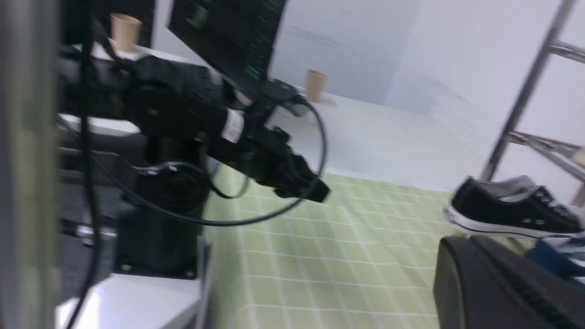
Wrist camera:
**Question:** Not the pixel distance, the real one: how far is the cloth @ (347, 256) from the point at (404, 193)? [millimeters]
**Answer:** roughly 297 millimeters

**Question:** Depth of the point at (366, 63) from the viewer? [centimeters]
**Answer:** 188.1 centimeters from the camera.

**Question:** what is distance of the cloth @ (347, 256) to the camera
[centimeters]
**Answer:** The camera is 62.1 centimeters from the cloth @ (347, 256).

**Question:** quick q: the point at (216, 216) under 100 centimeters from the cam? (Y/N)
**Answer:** Y

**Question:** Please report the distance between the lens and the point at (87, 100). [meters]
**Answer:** 0.356 meters from the camera.

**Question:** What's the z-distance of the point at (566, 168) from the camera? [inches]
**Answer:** 24.5 inches from the camera.

